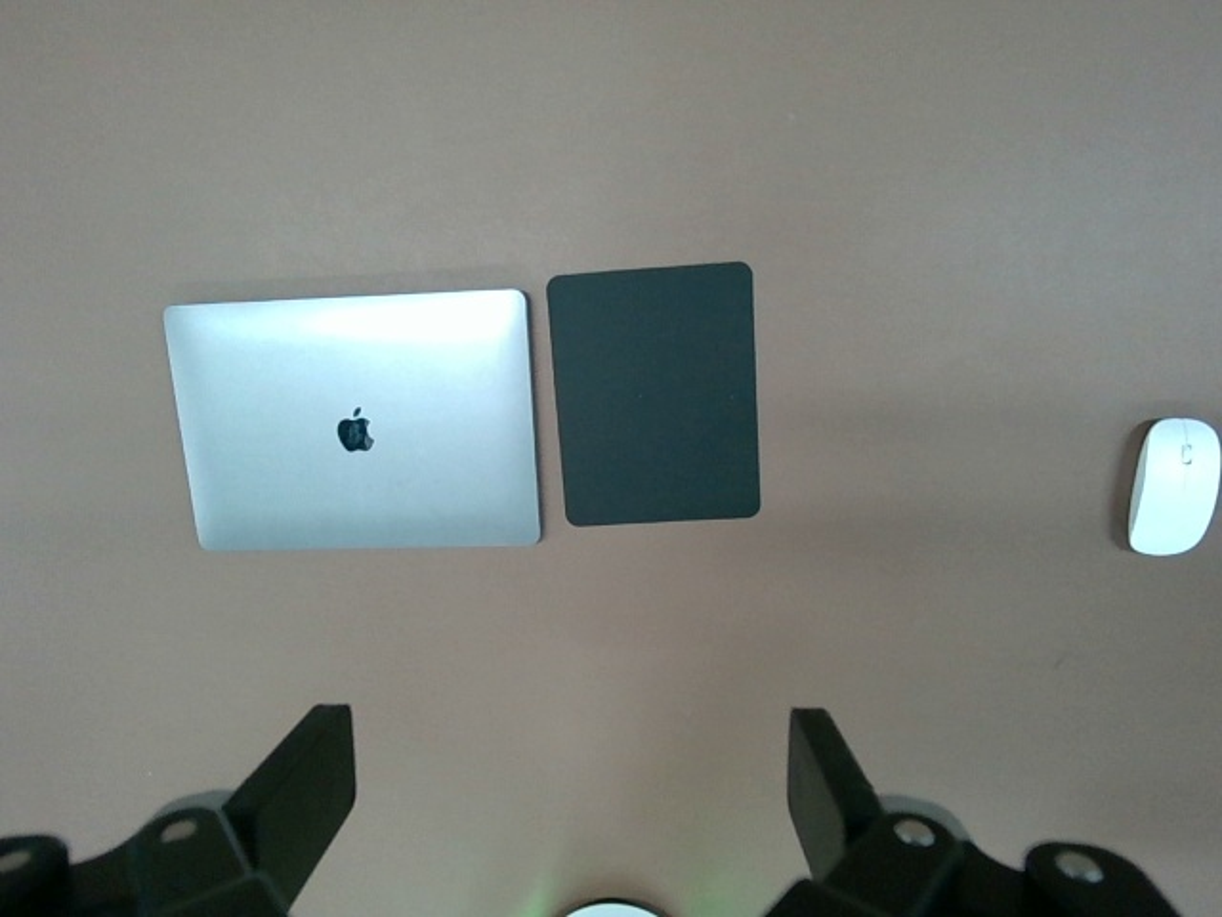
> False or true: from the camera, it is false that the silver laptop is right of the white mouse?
true
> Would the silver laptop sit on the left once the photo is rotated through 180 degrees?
no
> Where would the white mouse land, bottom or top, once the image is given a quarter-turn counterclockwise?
top
